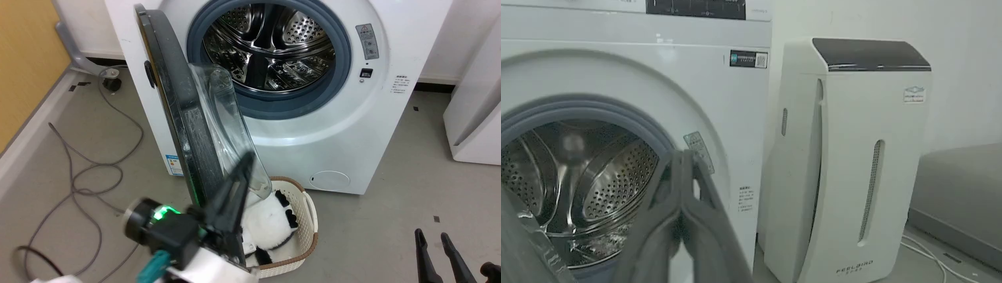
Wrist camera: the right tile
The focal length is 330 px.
<question>which one closer to camera, the white FEELBAIR appliance at (848, 162) or point (588, 30)?</question>
<answer>Point (588, 30).</answer>
<question>Estimate the camera's range to point (560, 56). A rough figure will do.</question>
<answer>Maybe 38 centimeters.</answer>
<question>is point (929, 269) closer than 300 centimeters to the camera
(yes/no)</question>
<answer>yes</answer>
<question>Is point (775, 229) nearer than 70 centimeters to the camera or not? (yes/no)</question>
<answer>no</answer>
<question>Please report the distance between the lens and point (785, 196). A rough figure will do.</question>
<answer>Maybe 100 centimeters.</answer>
<question>point (742, 37) further than 33 centimeters from cam
(yes/no)</question>
<answer>yes</answer>
<question>What is the depth value of point (969, 240)? A rough figure will do.</question>
<answer>140 centimeters from the camera.</answer>
